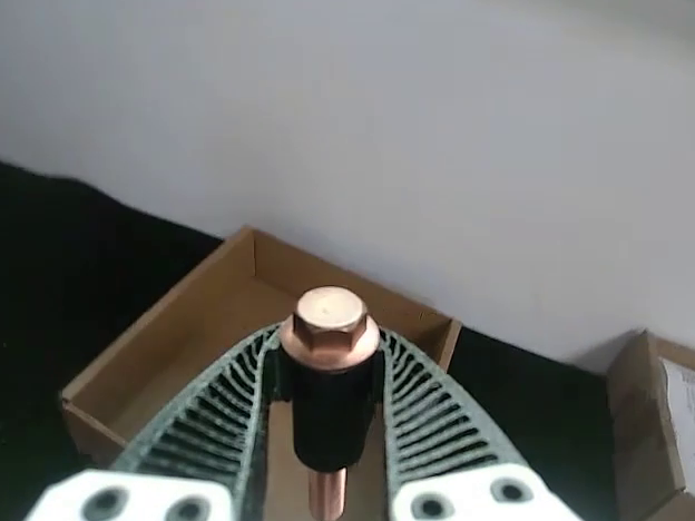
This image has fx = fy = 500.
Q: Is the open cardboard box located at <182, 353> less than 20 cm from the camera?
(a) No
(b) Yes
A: a
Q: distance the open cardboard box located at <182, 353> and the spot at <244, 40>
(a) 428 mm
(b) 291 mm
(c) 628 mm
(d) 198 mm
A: d
